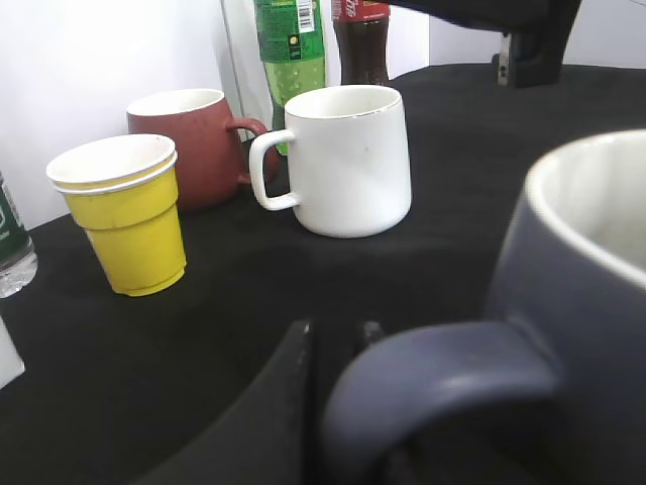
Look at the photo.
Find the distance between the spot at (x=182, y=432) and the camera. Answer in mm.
210

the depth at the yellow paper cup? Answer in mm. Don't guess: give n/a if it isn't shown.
276

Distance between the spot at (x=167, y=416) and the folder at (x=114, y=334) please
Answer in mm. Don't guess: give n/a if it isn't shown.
n/a

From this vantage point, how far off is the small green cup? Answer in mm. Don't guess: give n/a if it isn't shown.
n/a

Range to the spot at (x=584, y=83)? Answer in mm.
607

